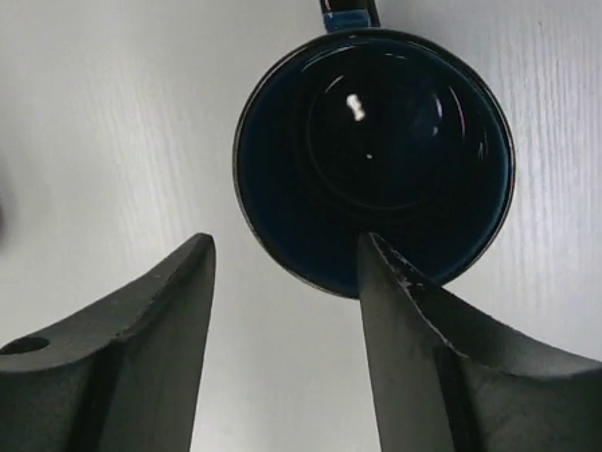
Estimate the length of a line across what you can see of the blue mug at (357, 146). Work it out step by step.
Real span ≈ 8.9 cm
Endpoints: (282, 60), (465, 269)
Apparent span = sqrt((465 - 282)^2 + (269 - 60)^2) = 278 px
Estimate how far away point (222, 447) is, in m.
0.31
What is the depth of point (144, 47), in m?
0.27
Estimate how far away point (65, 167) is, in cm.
29.5
